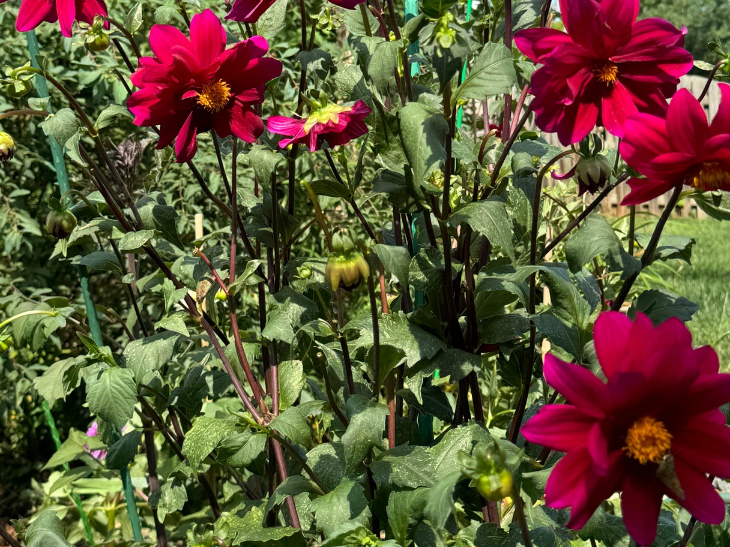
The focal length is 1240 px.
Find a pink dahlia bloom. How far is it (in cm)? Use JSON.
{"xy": [640, 426], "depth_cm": 65.0}
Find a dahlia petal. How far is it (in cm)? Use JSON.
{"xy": [712, 448], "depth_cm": 65.6}
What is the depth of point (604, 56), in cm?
74.9
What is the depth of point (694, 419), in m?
0.655
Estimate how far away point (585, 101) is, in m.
0.755
